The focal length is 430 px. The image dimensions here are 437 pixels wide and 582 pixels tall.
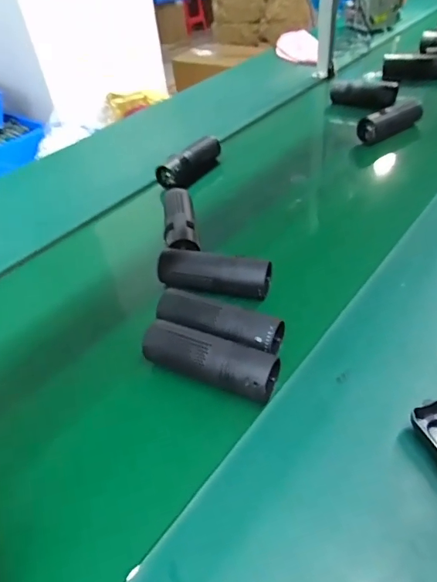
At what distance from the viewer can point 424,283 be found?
2.064 ft

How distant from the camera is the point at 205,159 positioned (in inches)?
37.62

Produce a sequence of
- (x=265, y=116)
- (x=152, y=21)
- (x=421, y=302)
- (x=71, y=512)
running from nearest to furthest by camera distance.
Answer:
(x=71, y=512)
(x=421, y=302)
(x=265, y=116)
(x=152, y=21)

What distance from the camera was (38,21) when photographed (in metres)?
1.683

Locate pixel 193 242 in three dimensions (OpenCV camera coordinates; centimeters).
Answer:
(-4.1, -7.8, 70.3)

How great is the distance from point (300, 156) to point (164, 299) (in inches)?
35.04

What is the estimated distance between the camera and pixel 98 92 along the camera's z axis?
75.41 inches

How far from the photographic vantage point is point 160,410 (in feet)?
1.917

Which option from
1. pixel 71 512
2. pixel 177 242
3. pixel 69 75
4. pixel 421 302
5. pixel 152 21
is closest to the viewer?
pixel 71 512

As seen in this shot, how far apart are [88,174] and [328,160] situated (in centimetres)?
85.2

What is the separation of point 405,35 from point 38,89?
168.5cm

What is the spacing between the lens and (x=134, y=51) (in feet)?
6.562

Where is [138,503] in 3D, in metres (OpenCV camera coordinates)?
(-0.102, 0.270, 0.552)

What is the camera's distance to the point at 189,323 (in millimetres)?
566

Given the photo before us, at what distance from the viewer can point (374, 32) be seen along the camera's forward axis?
160.5 cm

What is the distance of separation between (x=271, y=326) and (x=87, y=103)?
5.564 ft

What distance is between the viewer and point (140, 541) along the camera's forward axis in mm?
534

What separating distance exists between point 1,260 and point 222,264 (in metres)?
0.455

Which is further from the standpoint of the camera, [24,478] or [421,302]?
[421,302]

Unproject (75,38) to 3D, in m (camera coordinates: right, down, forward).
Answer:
(-0.597, -1.050, 1.809)

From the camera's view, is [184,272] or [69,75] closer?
[184,272]

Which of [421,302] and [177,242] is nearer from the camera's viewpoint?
[421,302]

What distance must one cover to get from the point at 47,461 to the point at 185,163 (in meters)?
0.624
